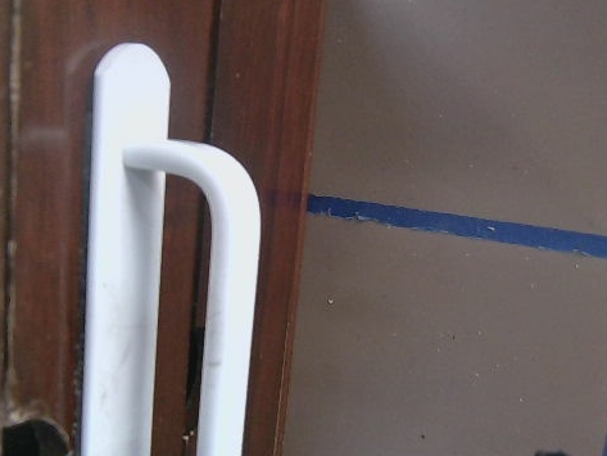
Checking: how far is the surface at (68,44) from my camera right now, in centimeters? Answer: 12.5 centimeters
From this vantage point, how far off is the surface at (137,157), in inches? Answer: 5.5 inches
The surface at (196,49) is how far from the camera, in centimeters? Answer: 17.6 centimeters
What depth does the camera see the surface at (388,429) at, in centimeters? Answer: 30.1 centimeters
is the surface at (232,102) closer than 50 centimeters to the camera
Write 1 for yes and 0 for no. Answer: 1
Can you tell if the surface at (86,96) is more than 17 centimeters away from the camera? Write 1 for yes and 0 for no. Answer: 0
